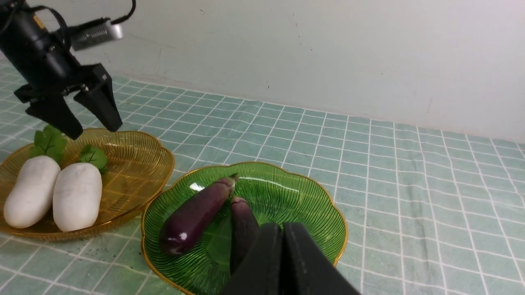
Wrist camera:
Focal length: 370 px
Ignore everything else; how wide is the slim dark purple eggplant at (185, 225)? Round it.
I'd say 4 centimetres.

